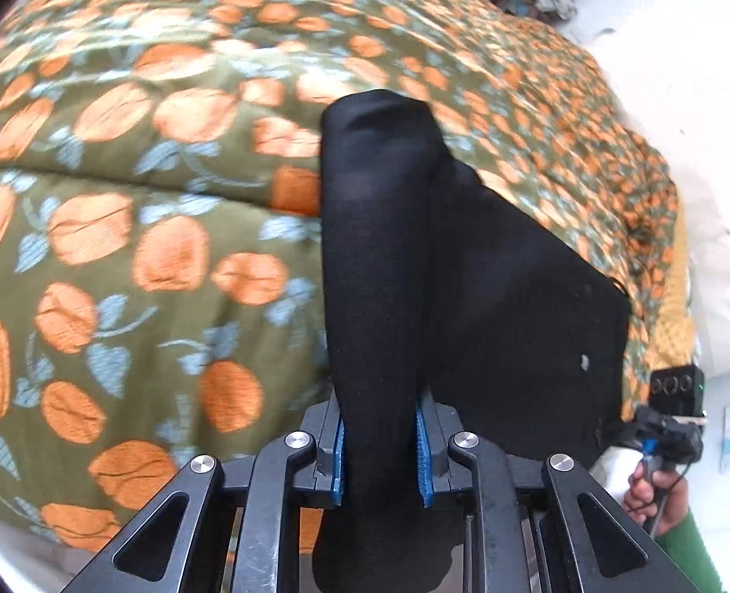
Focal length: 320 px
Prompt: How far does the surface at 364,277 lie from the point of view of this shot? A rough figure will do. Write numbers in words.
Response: ten centimetres

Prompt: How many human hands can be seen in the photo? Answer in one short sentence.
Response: One human hand can be seen.

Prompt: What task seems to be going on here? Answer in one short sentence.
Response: A gripper seems to be handling or folding a piece of black cloth on a bed.

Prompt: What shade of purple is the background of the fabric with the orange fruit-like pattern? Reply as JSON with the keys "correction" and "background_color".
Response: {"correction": "The background of the patterned fabric is not purple.", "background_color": "olive green"}

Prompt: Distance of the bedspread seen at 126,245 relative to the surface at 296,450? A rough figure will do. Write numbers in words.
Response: eleven centimetres

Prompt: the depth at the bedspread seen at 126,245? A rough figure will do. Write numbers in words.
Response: eleven centimetres

